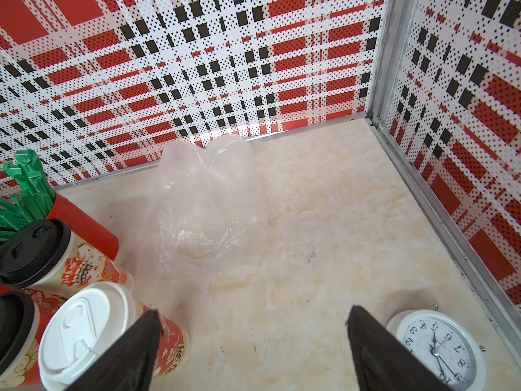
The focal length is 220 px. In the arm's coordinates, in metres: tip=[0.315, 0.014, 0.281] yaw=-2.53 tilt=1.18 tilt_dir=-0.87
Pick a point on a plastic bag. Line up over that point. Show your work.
Plastic bag: pixel (204, 232)
Going straight down, the gripper lands at: (292, 377)
Offset right in the image ≈ -0.152 m
Offset up in the image ≈ 0.222 m
Image right, in the arm's axes = (cos(yaw), sin(yaw)) = (cos(-2.53), sin(-2.53)) = (-0.819, -0.574)
Image up, in the arm's axes = (-sin(yaw), cos(yaw)) = (0.574, -0.819)
Move = offset right × image right + offset up × image up = -0.152 × (-0.819, -0.574) + 0.222 × (0.574, -0.819) = (0.252, -0.095) m
Target = tip + move = (0.315, 0.014) + (0.252, -0.095) = (0.567, -0.081) m
Length of the move = √(0.252² + (-0.095)²) = 0.269 m
Lined up before moving (within 0.02 m)? 0.269 ≥ 0.02, so no
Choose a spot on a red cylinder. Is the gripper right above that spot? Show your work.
Red cylinder: pixel (65, 212)
Going straight down, the gripper lands at: (292, 377)
Offset right in the image ≈ -0.351 m
Offset up in the image ≈ 0.203 m
Image right, in the arm's axes = (cos(yaw), sin(yaw)) = (cos(-2.53), sin(-2.53)) = (-0.819, -0.574)
Image up, in the arm's axes = (-sin(yaw), cos(yaw)) = (0.574, -0.819)
Move = offset right × image right + offset up × image up = -0.351 × (-0.819, -0.574) + 0.203 × (0.574, -0.819) = (0.404, 0.035) m
Target = tip + move = (0.315, 0.014) + (0.404, 0.035) = (0.719, 0.049) m
Length of the move = √(0.404² + 0.035²) = 0.406 m
Lined up (within 0.02 m)? 0.406 ≥ 0.02, so no
